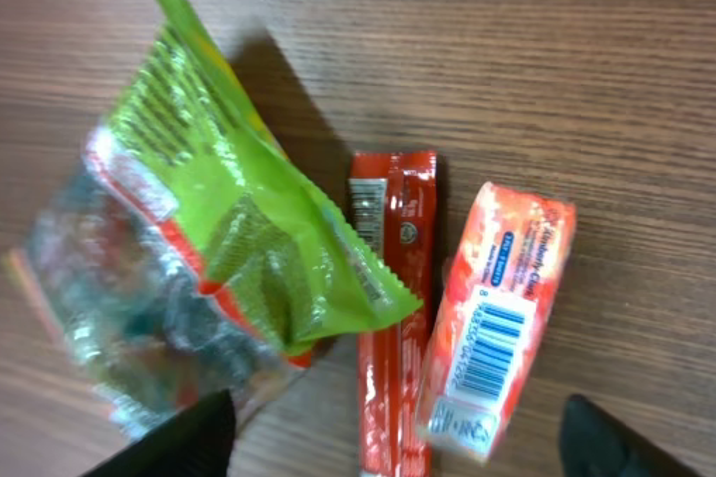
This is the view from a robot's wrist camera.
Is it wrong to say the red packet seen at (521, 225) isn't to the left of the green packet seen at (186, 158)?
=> no
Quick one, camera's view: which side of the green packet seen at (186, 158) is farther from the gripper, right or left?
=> left
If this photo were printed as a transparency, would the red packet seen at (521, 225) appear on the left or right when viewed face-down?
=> left
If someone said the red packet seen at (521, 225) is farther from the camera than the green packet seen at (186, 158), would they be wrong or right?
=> wrong
